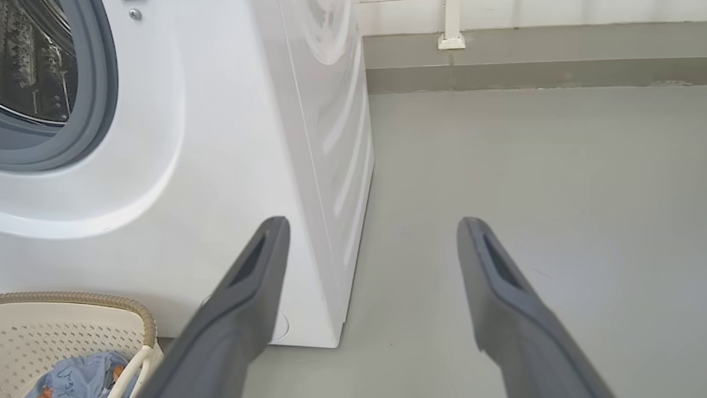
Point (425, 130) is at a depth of 92.4cm.
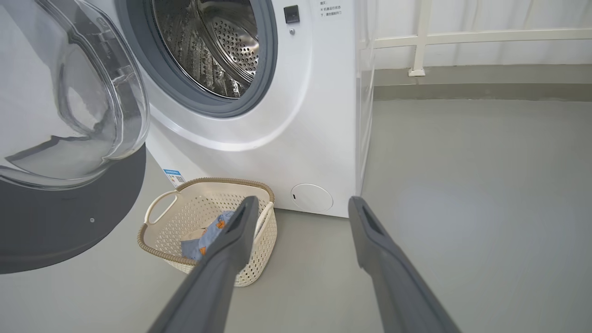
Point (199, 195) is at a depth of 61.0cm.
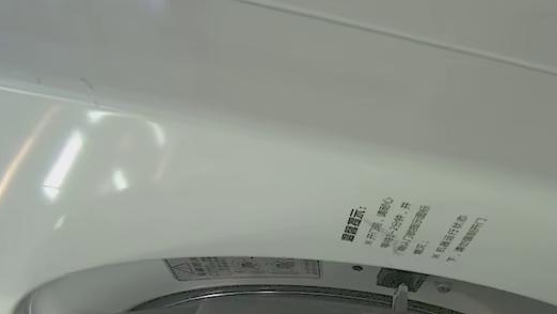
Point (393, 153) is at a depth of 15.6cm.
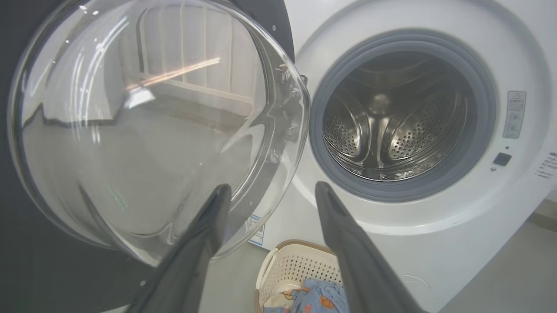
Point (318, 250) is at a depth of 52.6cm.
